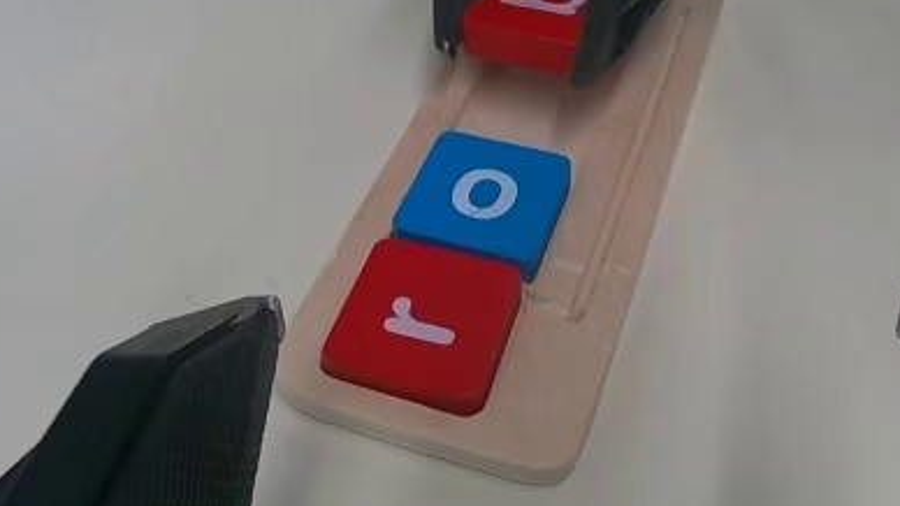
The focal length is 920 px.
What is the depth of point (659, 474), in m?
0.162
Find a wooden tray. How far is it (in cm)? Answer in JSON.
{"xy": [641, 158], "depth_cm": 20.6}
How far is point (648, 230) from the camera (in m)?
0.193
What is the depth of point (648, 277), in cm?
19.0
